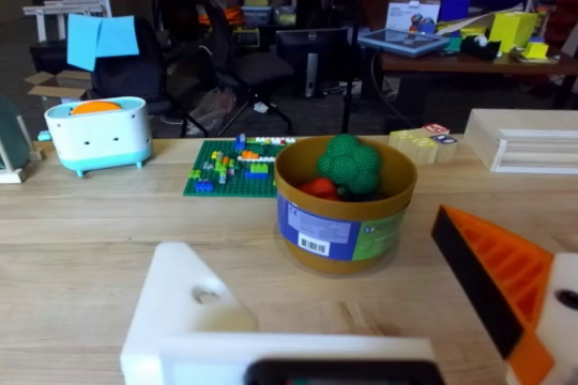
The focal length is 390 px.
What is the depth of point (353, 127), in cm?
257.6
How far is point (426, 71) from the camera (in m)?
1.45
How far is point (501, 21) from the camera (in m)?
1.46
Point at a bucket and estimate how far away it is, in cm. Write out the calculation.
Pixel: (339, 234)
Endpoints: (277, 204), (407, 204)
Span in the image = 407 - 277 = 130 px
Physical span ≈ 12.4 cm
Depth = focal length · physical span / span in the image = 390 · 12.4 / 130 = 37.2 cm
